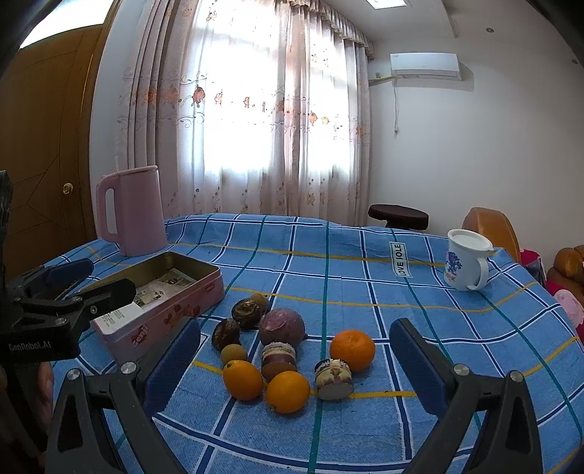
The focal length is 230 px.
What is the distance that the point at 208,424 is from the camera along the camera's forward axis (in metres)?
0.132

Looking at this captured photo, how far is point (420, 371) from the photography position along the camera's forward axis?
0.224 feet

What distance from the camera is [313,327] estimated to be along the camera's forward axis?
273mm

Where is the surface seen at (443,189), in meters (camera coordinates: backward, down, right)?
(-2.007, -0.535, 1.599)

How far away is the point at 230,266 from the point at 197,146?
949 millimetres

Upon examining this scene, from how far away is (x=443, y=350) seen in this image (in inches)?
8.12

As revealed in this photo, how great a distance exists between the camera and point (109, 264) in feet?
1.350

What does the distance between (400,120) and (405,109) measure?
16.1 cm

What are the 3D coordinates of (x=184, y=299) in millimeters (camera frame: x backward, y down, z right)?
(-260, 76, -136)

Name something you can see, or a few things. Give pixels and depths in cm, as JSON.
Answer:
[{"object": "counter", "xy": [366, 287], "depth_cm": 36.2}, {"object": "purple fruit", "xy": [282, 326], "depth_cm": 21.2}]

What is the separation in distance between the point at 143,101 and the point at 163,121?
170mm

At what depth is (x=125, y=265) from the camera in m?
0.415

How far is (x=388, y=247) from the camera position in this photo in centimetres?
45.6

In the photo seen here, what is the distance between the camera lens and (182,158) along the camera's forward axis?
1.063m

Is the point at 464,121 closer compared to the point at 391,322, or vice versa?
the point at 391,322

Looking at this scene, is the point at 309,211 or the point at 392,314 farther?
the point at 309,211

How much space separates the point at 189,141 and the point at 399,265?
1.156m
